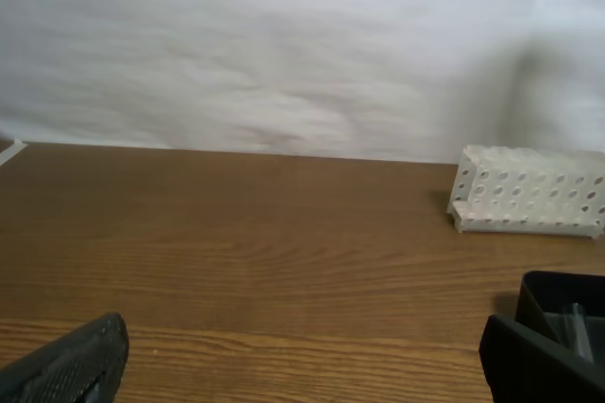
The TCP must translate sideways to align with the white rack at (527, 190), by twenty-five centimetres right.
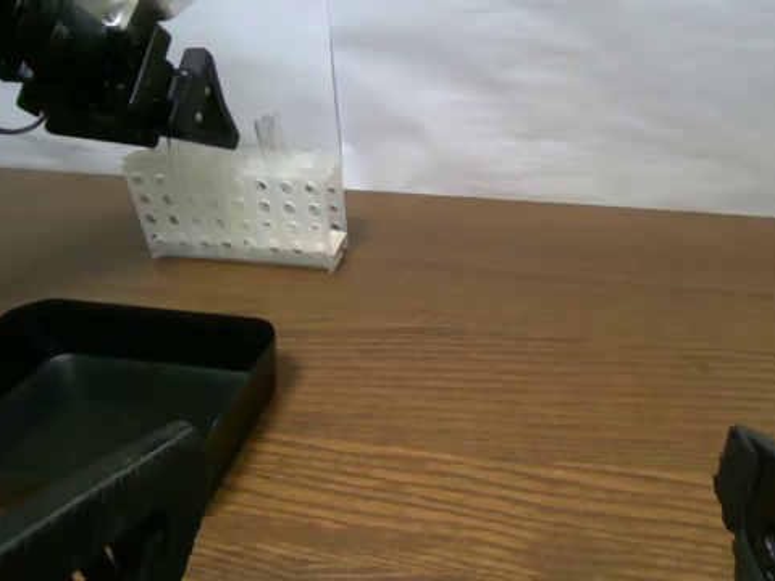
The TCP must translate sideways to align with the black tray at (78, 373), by twenty-six centimetres left.
